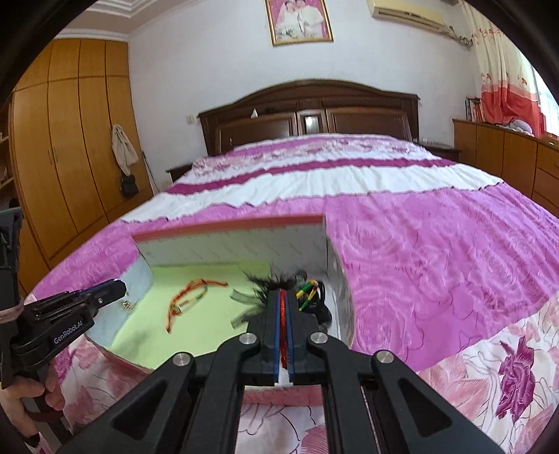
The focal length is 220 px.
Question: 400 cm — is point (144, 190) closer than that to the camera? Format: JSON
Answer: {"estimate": true}

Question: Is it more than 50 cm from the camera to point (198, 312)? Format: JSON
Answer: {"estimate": false}

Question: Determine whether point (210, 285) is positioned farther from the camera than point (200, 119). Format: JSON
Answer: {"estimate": false}

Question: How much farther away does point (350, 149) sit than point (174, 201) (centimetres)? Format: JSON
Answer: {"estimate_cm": 30.9}

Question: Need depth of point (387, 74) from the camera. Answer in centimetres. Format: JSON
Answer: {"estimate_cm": 131.0}

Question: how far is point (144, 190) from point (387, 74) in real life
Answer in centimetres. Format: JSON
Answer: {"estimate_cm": 277.0}

